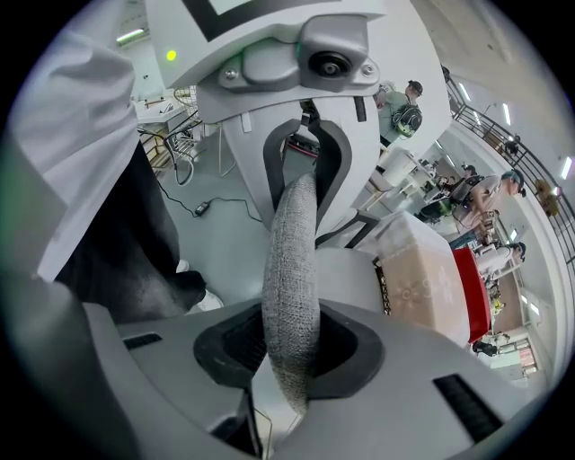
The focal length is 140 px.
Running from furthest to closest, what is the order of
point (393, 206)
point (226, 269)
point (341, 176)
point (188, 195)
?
1. point (393, 206)
2. point (188, 195)
3. point (226, 269)
4. point (341, 176)

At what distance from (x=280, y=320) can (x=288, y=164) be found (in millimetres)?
1694

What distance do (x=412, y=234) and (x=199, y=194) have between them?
56.74 inches

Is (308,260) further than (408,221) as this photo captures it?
No

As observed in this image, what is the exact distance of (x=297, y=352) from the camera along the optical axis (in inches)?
2.37

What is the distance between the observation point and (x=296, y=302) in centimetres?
7.2

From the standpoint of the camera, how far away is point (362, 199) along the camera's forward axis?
5.703 feet

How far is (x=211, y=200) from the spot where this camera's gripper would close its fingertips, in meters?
1.174

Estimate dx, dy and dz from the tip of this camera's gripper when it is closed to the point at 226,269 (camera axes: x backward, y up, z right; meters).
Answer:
(-0.721, -0.207, -0.408)

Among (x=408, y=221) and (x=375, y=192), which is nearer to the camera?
(x=408, y=221)

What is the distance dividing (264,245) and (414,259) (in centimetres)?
87.4

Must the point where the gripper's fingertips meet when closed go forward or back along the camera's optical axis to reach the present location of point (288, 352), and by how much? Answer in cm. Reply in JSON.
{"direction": "back", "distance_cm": 4.6}

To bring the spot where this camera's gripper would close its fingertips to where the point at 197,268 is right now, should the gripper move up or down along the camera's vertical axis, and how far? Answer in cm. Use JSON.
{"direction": "down", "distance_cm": 20.0}

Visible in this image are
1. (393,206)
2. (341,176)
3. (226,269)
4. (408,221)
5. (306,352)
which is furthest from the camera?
(393,206)

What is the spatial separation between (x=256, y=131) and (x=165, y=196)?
4.634 feet

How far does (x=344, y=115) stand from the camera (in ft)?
0.197

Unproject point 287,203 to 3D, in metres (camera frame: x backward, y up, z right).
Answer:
(-0.085, 0.017, -0.002)

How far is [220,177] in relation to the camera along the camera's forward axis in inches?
46.33

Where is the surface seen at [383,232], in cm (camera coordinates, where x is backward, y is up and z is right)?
(-54.7, -1.2, 42.4)

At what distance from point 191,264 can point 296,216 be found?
0.971m

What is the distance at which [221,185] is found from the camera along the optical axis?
113.5cm

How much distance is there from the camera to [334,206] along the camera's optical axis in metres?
0.101

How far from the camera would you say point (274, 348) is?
0.065 m

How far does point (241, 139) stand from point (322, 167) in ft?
0.216

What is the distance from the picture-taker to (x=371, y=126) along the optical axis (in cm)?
6.3

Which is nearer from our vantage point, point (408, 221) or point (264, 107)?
point (264, 107)

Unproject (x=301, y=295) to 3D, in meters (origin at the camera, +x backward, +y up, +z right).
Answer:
(-0.068, -0.035, 0.006)
